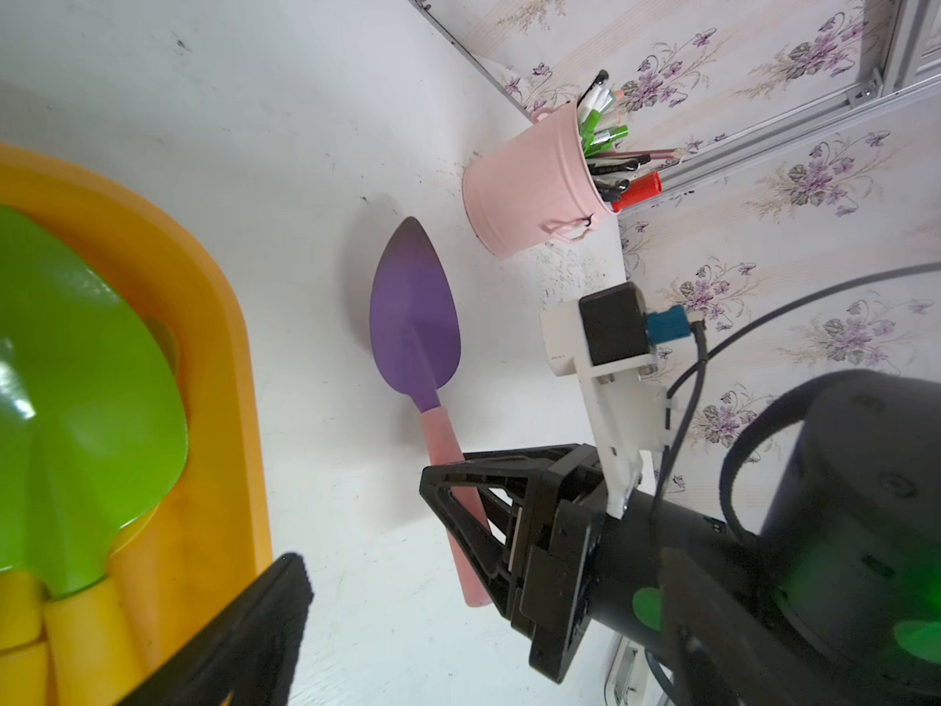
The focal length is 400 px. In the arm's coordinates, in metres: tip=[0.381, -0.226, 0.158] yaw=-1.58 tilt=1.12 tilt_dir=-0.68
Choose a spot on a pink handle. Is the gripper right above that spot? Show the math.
Pink handle: at (441, 442)
Spot straight below the gripper: (239, 530)
Gap right in the image: about 0.085 m
Gap up in the image: about 0.041 m
Image right, in the arm's axes = (cos(yaw), sin(yaw)) = (cos(-1.58), sin(-1.58)) = (-0.009, -1.000)
Image up, in the arm's axes = (-sin(yaw), cos(yaw)) = (1.000, -0.009)
Move = gap right * image right + gap up * image up = 0.085 * (-0.009, -1.000) + 0.041 * (1.000, -0.009) = (0.040, -0.085) m
Goal = tip + move = (0.381, -0.226) + (0.040, -0.085) = (0.421, -0.311) m
Length of the move = sqrt(0.040^2 + (-0.085)^2) = 0.094 m
Lined up (within 0.02 m)? 0.094 >= 0.02, so no
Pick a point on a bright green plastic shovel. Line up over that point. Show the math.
Bright green plastic shovel: at (57, 400)
Spot straight below the gripper: (239, 530)
Gap right in the image: about -0.071 m
Gap up in the image: about 0.042 m
Image right, in the arm's axes = (cos(yaw), sin(yaw)) = (cos(-1.58), sin(-1.58)) = (-0.009, -1.000)
Image up, in the arm's axes = (-sin(yaw), cos(yaw)) = (1.000, -0.009)
Move = gap right * image right + gap up * image up = -0.071 * (-0.009, -1.000) + 0.042 * (1.000, -0.009) = (0.043, 0.071) m
Goal = tip + move = (0.381, -0.226) + (0.043, 0.071) = (0.424, -0.155) m
Length of the move = sqrt(0.043^2 + 0.071^2) = 0.083 m
Already lined up (within 0.02 m)? 0.083 >= 0.02, so no
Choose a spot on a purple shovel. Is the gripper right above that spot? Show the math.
Purple shovel: at (414, 325)
Spot straight below the gripper: (239, 530)
Gap right in the image: about 0.068 m
Gap up in the image: about 0.109 m
Image right, in the arm's axes = (cos(yaw), sin(yaw)) = (cos(-1.58), sin(-1.58)) = (-0.009, -1.000)
Image up, in the arm's axes = (-sin(yaw), cos(yaw)) = (1.000, -0.009)
Move = gap right * image right + gap up * image up = 0.068 * (-0.009, -1.000) + 0.109 * (1.000, -0.009) = (0.108, -0.069) m
Goal = tip + move = (0.381, -0.226) + (0.108, -0.069) = (0.489, -0.295) m
Length of the move = sqrt(0.108^2 + (-0.069)^2) = 0.128 m
Lined up (within 0.02 m)? 0.128 >= 0.02, so no
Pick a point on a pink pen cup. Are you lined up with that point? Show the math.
Pink pen cup: at (531, 199)
Spot straight below the gripper: (239, 530)
Gap right in the image: about 0.155 m
Gap up in the image: about 0.230 m
Image right, in the arm's axes = (cos(yaw), sin(yaw)) = (cos(-1.58), sin(-1.58)) = (-0.009, -1.000)
Image up, in the arm's axes = (-sin(yaw), cos(yaw)) = (1.000, -0.009)
Move = gap right * image right + gap up * image up = 0.155 * (-0.009, -1.000) + 0.230 * (1.000, -0.009) = (0.229, -0.157) m
Goal = tip + move = (0.381, -0.226) + (0.229, -0.157) = (0.610, -0.383) m
Length of the move = sqrt(0.229^2 + (-0.157)^2) = 0.278 m
Lined up (within 0.02 m)? 0.278 >= 0.02, so no
